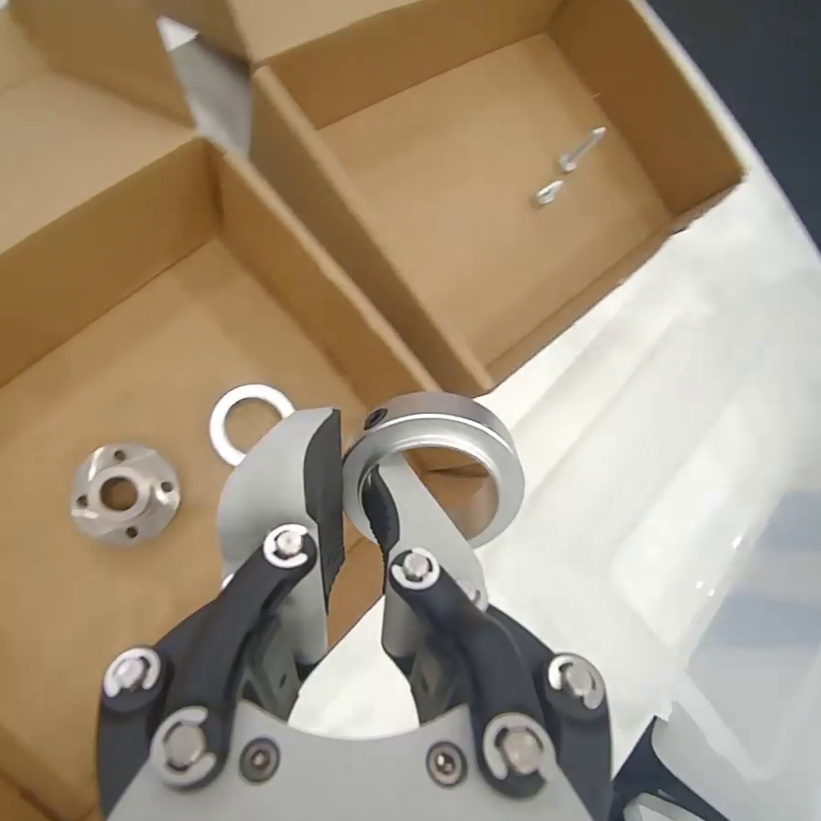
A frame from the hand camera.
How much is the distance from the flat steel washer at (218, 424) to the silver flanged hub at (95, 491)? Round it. 3 inches
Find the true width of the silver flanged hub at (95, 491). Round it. 2 inches
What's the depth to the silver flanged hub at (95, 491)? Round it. 9 inches
